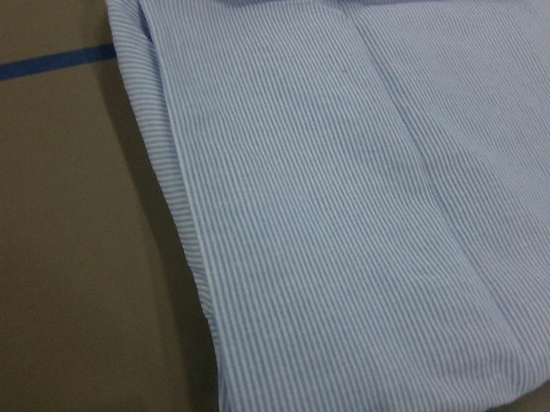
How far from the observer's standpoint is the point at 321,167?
20.0cm

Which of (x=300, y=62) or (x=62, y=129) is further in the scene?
(x=300, y=62)

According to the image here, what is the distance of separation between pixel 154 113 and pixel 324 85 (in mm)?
92

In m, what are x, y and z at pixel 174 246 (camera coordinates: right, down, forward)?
(-0.046, 0.018, 0.183)

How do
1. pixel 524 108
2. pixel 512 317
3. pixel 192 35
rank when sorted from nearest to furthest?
pixel 512 317, pixel 192 35, pixel 524 108

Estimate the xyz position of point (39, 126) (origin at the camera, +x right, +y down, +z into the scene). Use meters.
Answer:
(-0.113, -0.039, 0.191)

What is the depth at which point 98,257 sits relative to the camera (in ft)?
0.573

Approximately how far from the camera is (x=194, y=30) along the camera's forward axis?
21.5cm

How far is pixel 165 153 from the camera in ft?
0.614

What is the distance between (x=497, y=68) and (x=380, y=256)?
0.165 metres

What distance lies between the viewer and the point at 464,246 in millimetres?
203

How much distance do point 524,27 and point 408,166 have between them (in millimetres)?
158

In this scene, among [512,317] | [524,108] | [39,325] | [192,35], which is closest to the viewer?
[39,325]

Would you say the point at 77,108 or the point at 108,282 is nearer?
the point at 108,282

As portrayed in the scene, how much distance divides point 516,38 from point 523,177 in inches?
4.31

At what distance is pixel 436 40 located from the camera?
0.254 metres

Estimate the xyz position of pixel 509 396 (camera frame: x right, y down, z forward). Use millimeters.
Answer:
(105, 85, 178)

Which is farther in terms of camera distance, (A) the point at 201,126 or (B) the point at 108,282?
(A) the point at 201,126

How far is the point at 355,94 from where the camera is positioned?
22.1 cm

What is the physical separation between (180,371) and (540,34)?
31.4cm

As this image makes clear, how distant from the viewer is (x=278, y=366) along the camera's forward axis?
0.517ft

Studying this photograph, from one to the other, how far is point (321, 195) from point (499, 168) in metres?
0.112

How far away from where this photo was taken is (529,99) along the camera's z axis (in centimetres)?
25.6
